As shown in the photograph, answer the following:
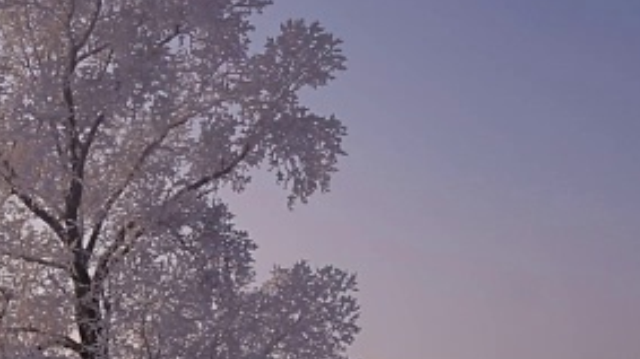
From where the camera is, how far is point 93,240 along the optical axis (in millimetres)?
21977

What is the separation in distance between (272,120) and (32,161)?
5.28m

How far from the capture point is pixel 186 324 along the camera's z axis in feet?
63.6

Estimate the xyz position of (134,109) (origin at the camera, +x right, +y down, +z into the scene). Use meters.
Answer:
(-4.06, -1.52, 22.06)

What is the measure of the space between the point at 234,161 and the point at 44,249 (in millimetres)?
4530

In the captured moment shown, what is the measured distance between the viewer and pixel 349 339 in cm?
2100

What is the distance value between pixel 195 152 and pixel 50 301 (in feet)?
14.7

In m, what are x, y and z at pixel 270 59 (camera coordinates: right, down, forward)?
(-1.12, -2.67, 22.61)

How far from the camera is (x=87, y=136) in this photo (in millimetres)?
22541

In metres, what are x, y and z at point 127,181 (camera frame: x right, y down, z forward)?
(-4.18, 0.06, 21.83)

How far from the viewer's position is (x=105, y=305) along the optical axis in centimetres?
1952

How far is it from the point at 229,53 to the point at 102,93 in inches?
124

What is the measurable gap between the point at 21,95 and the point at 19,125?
0.62m

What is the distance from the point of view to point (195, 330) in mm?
19585

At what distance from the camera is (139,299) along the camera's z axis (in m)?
19.3

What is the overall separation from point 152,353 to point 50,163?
4576mm

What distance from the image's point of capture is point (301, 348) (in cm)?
2048

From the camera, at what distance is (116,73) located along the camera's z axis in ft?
71.4
